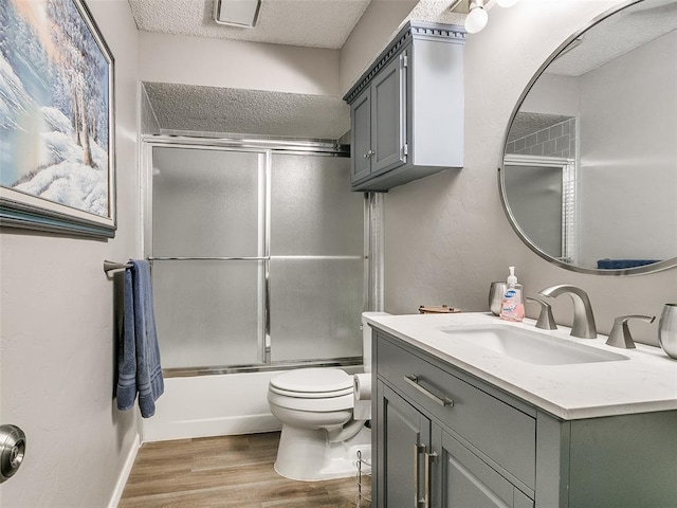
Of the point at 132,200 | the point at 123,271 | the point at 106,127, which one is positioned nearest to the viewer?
the point at 106,127

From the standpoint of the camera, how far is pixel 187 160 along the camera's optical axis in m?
2.74

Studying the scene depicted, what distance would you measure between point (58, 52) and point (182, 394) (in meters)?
2.07

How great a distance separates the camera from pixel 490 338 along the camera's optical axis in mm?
1388

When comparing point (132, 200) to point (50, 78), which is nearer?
point (50, 78)

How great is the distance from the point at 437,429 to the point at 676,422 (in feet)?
1.62

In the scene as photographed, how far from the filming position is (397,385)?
4.34ft

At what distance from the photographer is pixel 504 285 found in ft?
4.98

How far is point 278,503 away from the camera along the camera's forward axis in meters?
1.95

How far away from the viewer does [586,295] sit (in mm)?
1147

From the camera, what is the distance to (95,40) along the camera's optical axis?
5.01 feet

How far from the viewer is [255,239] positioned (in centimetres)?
284

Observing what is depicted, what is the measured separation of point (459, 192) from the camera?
1942 millimetres

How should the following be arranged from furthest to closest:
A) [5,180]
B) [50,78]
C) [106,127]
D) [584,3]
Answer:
[106,127], [584,3], [50,78], [5,180]

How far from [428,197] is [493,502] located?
1585 mm

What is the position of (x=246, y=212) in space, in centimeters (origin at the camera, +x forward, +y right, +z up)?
(283, -60, 27)

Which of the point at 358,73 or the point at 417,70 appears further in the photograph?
the point at 358,73

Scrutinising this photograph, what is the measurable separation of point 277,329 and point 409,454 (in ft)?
5.77

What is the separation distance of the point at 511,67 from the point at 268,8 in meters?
1.41

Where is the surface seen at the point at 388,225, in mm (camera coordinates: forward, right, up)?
(2738, 319, 178)

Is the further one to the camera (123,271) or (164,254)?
(164,254)

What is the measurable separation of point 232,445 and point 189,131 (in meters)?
2.52

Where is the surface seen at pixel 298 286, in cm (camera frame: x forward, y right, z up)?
(292, -27, -22)
